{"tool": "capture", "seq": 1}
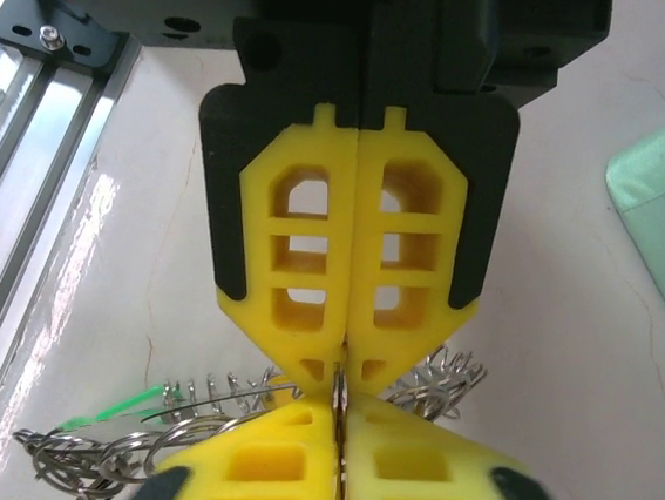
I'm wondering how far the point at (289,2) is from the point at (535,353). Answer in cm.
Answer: 30.2 centimeters
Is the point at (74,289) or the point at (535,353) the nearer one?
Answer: the point at (74,289)
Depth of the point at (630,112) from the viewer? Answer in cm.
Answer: 41.0 centimeters
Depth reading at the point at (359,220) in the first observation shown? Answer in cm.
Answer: 8.1 centimeters
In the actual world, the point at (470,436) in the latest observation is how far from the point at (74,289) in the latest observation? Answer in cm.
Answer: 24.9 centimeters
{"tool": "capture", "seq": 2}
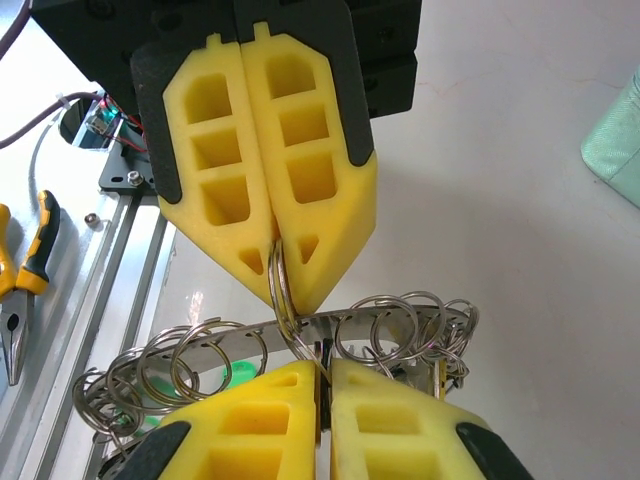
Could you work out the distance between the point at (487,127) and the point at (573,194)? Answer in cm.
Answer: 10.3 centimeters
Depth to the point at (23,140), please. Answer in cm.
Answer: 38.4 centimeters
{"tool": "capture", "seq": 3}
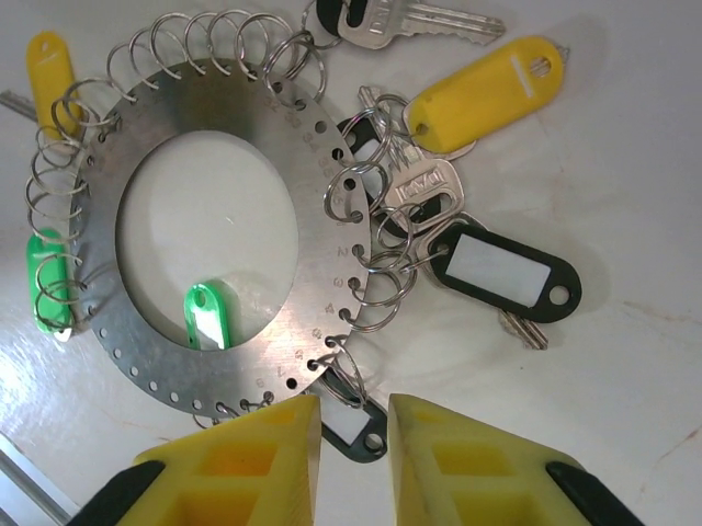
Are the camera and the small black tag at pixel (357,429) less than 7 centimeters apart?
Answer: no
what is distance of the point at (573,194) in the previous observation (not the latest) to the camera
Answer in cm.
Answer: 34.9 centimeters
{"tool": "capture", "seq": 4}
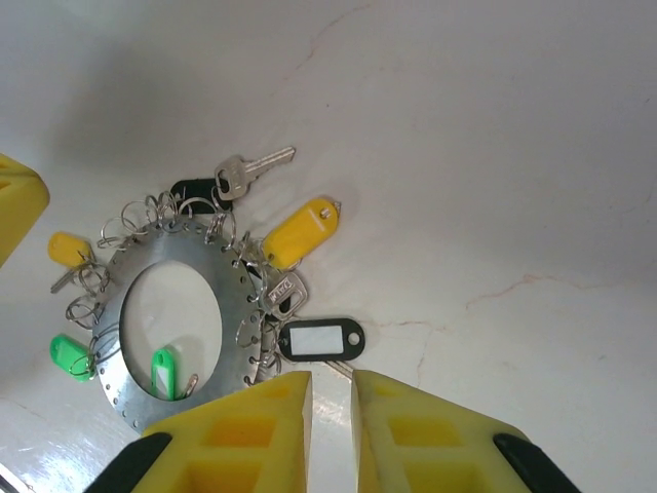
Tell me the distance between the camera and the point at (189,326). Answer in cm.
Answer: 24.9 centimeters
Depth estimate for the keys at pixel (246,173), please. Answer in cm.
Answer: 23.7 centimeters
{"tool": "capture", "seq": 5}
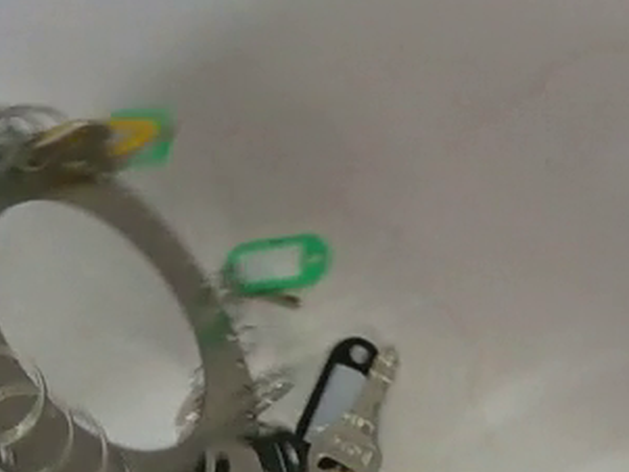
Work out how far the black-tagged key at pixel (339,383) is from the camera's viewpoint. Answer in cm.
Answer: 30.5 centimeters
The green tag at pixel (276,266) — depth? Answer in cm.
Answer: 34.1 centimeters
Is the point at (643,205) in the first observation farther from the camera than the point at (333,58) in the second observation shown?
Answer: yes
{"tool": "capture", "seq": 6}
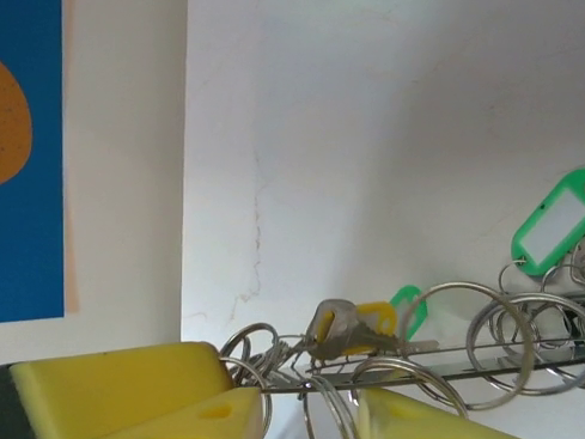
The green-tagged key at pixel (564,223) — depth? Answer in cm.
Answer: 18.0 centimeters
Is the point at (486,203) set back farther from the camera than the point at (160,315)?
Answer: no
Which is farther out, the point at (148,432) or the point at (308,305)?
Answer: the point at (308,305)
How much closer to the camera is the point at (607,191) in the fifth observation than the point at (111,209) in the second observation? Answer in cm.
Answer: 5.7 centimeters
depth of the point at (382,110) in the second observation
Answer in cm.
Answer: 14.5 centimeters
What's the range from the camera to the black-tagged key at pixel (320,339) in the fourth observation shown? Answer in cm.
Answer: 21.4 centimeters
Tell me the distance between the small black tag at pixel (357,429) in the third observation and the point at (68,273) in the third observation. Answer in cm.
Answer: 14.9 centimeters
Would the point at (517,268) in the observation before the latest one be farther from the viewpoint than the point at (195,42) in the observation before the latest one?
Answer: no
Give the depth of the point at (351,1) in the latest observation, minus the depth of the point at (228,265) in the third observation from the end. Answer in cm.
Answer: 6.3 centimeters
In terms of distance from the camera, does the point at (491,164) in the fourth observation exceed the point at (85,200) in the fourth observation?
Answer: no
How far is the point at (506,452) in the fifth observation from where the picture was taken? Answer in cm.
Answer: 26.9 centimeters
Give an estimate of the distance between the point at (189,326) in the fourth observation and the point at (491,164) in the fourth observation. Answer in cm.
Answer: 19.4 centimeters
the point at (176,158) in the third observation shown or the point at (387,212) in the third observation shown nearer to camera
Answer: the point at (387,212) in the third observation shown
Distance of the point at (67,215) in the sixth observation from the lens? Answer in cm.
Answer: 54.4 centimeters
